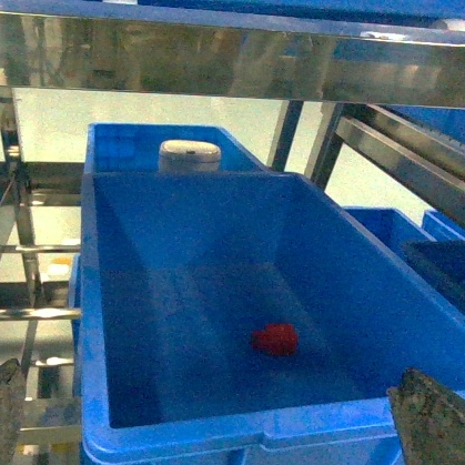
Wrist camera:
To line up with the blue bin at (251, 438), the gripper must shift right.
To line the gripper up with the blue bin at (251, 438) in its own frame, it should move 4.4 centimetres to the right and 16.9 centimetres down.
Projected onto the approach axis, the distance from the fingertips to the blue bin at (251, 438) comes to 12.2 centimetres.
